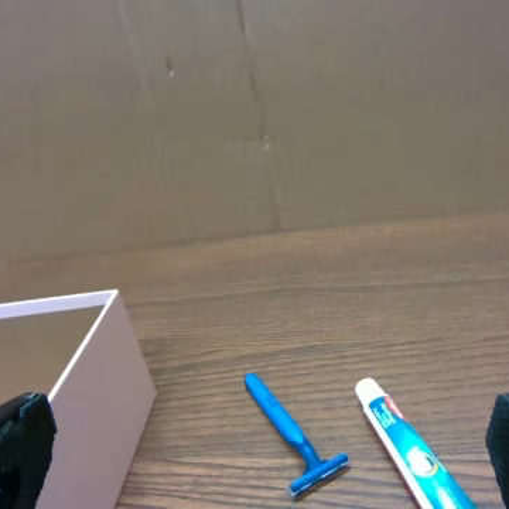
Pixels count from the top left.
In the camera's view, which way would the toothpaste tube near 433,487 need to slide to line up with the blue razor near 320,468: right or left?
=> left
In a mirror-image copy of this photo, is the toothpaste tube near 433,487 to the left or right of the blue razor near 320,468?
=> left
